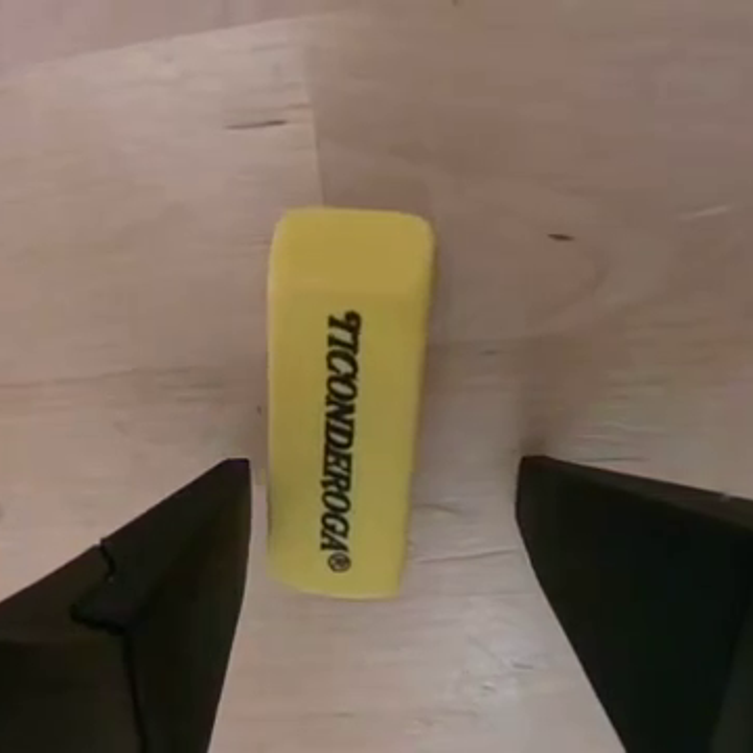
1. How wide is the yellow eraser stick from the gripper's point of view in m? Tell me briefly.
I'd put it at 0.020 metres.
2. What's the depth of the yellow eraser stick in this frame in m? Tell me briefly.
About 0.093 metres from the camera.
